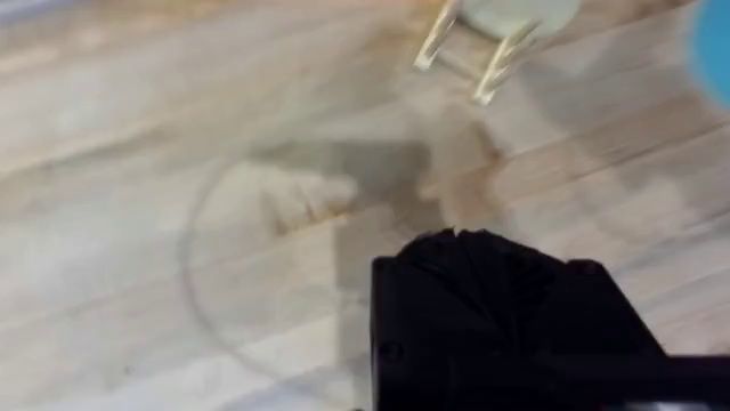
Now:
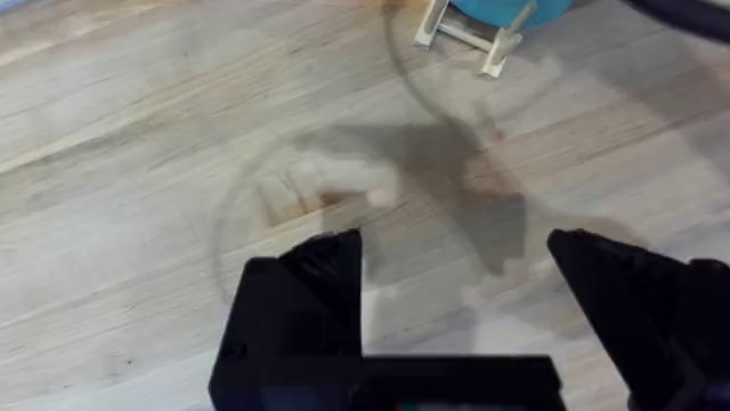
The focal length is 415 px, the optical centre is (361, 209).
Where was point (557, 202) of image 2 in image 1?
[545, 218]
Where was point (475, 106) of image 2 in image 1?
[472, 127]
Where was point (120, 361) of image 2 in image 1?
[117, 370]
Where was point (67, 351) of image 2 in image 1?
[62, 360]
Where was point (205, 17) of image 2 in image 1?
[219, 33]
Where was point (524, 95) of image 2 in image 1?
[517, 119]
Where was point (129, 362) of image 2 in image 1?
[127, 371]
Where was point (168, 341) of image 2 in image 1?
[168, 350]
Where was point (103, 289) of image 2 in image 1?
[103, 297]
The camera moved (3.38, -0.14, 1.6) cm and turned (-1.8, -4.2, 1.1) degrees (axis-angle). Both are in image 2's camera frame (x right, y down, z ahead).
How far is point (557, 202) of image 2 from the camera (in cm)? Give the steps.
Same point in image 1: (545, 218)
Lens distortion: small
Corrected for the turn = (545, 218) rotated by (1.8, 4.2, -1.1) degrees = (583, 201)
Parallax in x = 583 - 557 = 26 px
Pixels from centre = 583 - 361 = 222 px
Depth = (focal length * move right - pixels from centre * move ahead) / parallax = (415 * 3.38 - 222 * 1.6) / 26 = (1402.7 - 355.2) / 26 = 1047.5 / 26 = 40.3 cm
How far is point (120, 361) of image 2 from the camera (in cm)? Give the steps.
Same point in image 1: (117, 370)
Lens distortion: small
Corrected for the turn = (117, 370) rotated by (1.8, 4.2, -1.1) degrees = (162, 353)
Parallax in x = 162 - 120 = 42 px
Pixels from centre = 162 - 361 = -199 px
Depth = (focal length * move right - pixels from centre * move ahead) / parallax = (415 * 3.38 - (-199) * 1.6) / 42 = (1402.7 - (-318.4)) / 42 = 1721.1 / 42 = 41.0 cm
